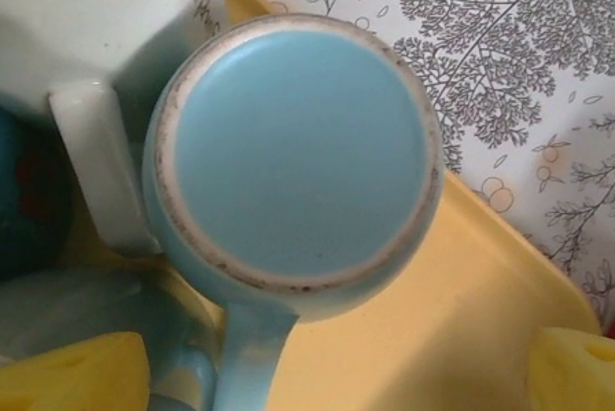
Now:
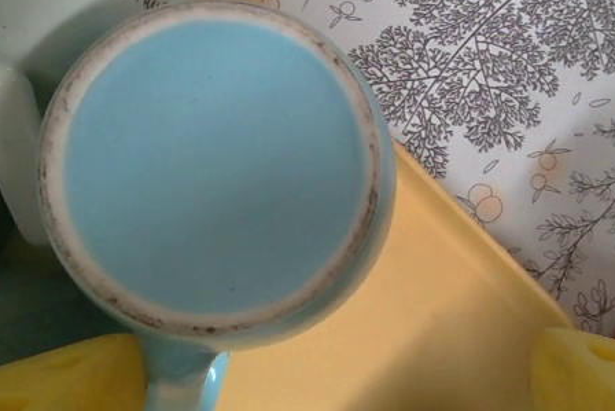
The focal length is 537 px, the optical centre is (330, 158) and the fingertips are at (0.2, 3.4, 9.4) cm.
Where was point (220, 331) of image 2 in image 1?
[314, 289]
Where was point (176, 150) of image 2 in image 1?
[268, 139]
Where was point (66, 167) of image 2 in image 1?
[177, 154]
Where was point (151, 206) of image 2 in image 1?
[249, 187]
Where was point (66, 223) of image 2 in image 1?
[180, 202]
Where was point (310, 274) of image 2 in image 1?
[385, 240]
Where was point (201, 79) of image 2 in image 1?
[287, 79]
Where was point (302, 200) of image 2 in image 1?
[375, 179]
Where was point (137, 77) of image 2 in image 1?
[235, 79]
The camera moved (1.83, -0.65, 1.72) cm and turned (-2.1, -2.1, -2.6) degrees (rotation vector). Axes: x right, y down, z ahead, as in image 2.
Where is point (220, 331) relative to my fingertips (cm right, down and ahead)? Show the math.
In image 1: (314, 289)
Lens distortion: small
Without the rotation = (314, 289) rotated by (2.1, 2.1, 2.6) degrees = (328, 268)
Disparity in x = 328 - 220 = 108 px
Pixels from centre = 328 - 330 = -2 px
Depth = (focal length * move right - pixels from centre * move ahead) / disparity = (537 * 1.83 - (-2) * 1.72) / 108 = (982.71 - (-3.44)) / 108 = 986.15 / 108 = 9.1 cm
Right of the camera = (x - centre x) * depth / focal length = (220 - 330) * 9.1 / 537 = -1.9 cm
Down from the camera = (y - centre y) * depth / focal length = (331 - 158) * 9.1 / 537 = 2.9 cm
Offset = (right, down, depth) - fingertips = (-1.9, 2.9, 9.1) - (0.2, 3.4, 9.4) = (-2.1, -0.5, -0.3) cm
Between the fingers? maybe
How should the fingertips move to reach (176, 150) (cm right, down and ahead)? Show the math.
In image 1: (268, 139)
Lens distortion: small
Without the rotation = (268, 139) rotated by (2.1, 2.1, 2.6) degrees = (289, 117)
Disparity in x = 289 - 176 = 113 px
Pixels from centre = 289 - 330 = -41 px
Depth = (focal length * move right - pixels from centre * move ahead) / disparity = (537 * 1.83 - (-41) * 1.72) / 113 = (982.71 - (-70.52)) / 113 = 1053.23 / 113 = 9.3 cm
Right of the camera = (x - centre x) * depth / focal length = (176 - 330) * 9.3 / 537 = -2.7 cm
Down from the camera = (y - centre y) * depth / focal length = (150 - 158) * 9.3 / 537 = -0.1 cm
Offset = (right, down, depth) - fingertips = (-2.7, -0.1, 9.3) - (0.2, 3.4, 9.4) = (-2.9, -3.5, -0.1) cm
Between the fingers? no
